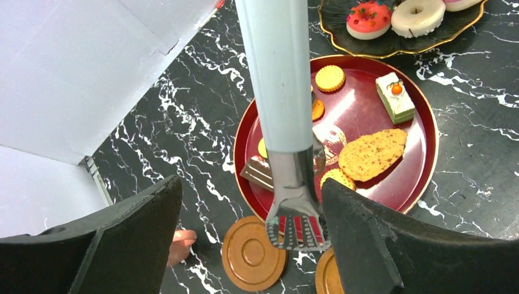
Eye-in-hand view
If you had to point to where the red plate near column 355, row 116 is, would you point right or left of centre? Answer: Right.
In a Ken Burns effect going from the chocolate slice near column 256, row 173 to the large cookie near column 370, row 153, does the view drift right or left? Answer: Right.
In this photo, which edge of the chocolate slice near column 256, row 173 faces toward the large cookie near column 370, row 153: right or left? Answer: Right.
